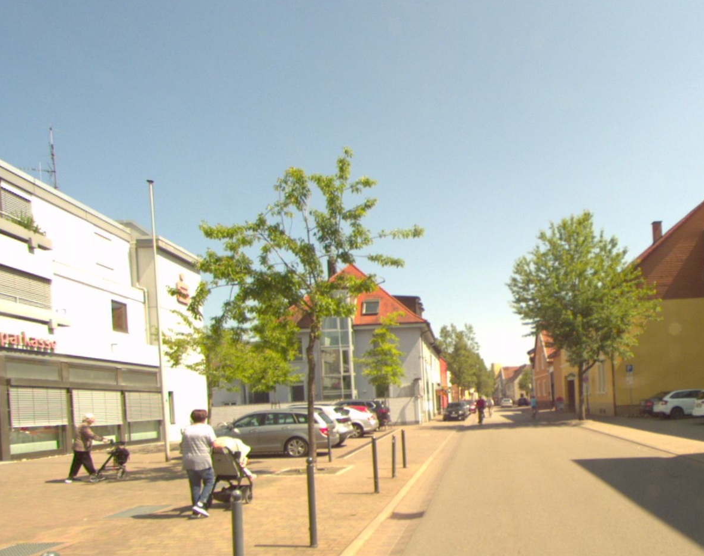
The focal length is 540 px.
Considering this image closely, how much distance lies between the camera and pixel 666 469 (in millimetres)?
9705

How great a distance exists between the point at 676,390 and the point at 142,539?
3040 cm

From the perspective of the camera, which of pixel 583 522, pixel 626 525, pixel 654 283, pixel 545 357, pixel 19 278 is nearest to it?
pixel 626 525

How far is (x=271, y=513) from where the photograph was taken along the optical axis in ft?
28.2

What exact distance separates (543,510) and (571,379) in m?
42.2

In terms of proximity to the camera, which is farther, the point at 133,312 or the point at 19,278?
the point at 133,312

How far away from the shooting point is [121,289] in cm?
2697

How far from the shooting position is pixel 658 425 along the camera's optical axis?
20.5m

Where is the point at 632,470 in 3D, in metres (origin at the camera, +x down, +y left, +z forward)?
(3.83, -5.80, 9.88)

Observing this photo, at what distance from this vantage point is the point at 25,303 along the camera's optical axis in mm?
20837

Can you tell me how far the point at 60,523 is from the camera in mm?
8954

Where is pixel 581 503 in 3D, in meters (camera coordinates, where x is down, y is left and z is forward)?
(3.29, -3.42, 7.21)

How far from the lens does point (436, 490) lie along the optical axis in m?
9.88

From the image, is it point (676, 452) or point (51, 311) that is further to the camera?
point (51, 311)

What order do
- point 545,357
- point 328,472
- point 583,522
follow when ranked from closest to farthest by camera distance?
point 583,522, point 328,472, point 545,357

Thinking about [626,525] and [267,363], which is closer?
[626,525]

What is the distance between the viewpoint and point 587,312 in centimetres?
2791

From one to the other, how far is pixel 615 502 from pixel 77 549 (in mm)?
7186

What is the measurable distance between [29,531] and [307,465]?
7.48 m

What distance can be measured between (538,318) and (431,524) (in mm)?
23329

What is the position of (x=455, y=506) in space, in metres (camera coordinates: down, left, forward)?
(3.59, -1.63, 8.13)

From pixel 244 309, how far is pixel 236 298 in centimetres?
122

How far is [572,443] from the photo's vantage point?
52.9 feet
